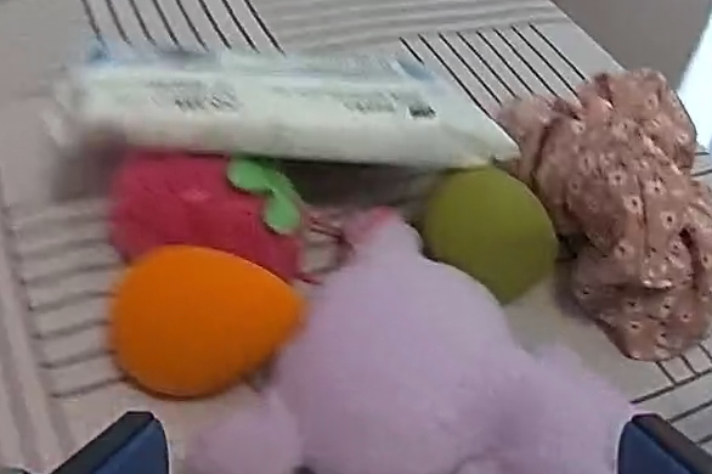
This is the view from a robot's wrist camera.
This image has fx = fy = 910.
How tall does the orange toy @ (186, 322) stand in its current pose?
3.6 centimeters
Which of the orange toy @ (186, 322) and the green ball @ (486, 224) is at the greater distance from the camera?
The green ball
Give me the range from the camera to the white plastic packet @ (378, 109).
26.1 centimeters
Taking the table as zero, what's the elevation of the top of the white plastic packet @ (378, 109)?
5.0 centimeters
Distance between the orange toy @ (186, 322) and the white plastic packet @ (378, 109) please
8.5 centimeters
